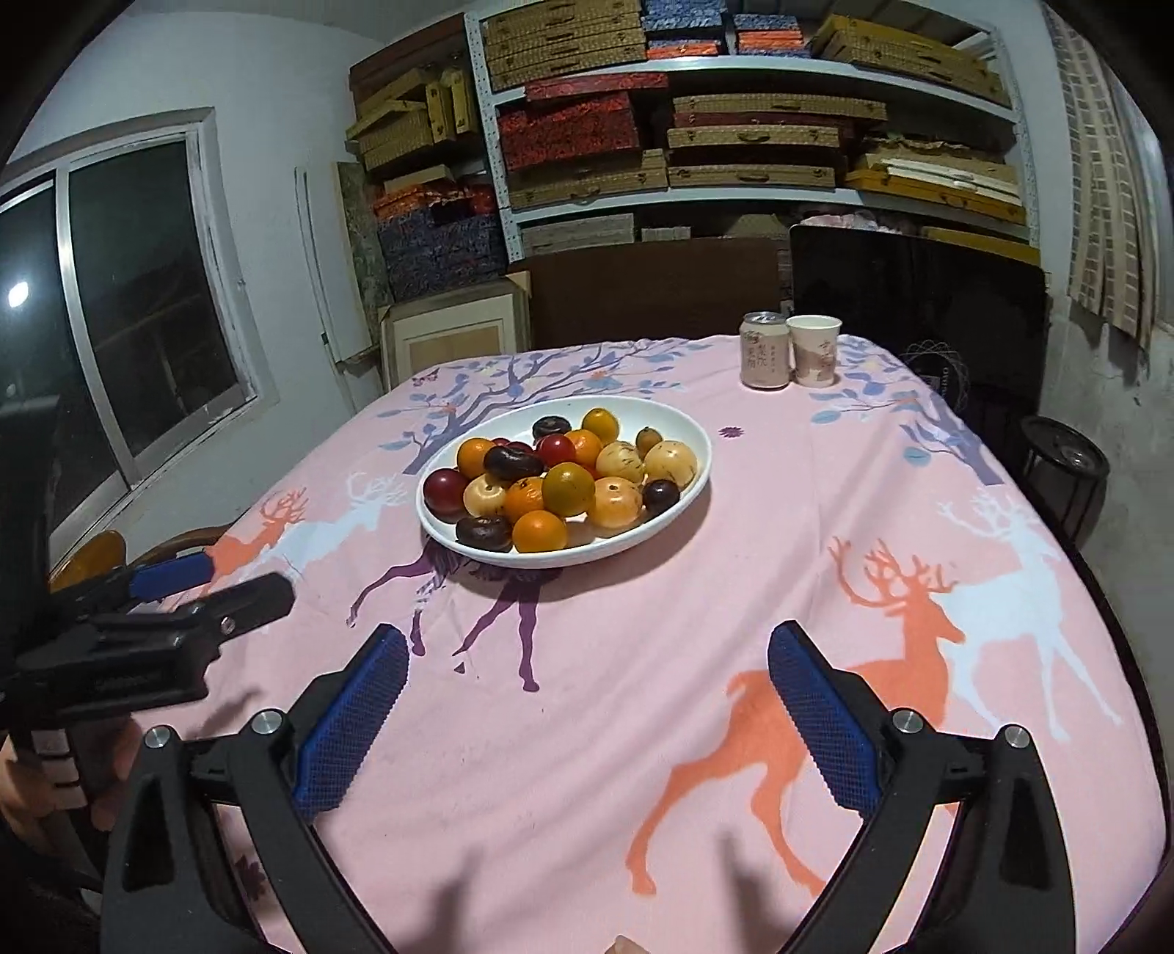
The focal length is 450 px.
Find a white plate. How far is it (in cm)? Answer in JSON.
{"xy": [515, 422], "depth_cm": 48.0}
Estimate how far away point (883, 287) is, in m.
1.025
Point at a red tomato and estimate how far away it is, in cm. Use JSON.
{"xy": [556, 448], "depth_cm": 35.6}
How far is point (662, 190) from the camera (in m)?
1.163
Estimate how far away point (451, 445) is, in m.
0.440
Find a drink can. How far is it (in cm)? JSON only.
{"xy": [764, 336], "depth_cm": 49.5}
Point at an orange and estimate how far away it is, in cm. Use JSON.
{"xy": [540, 531], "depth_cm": 29.7}
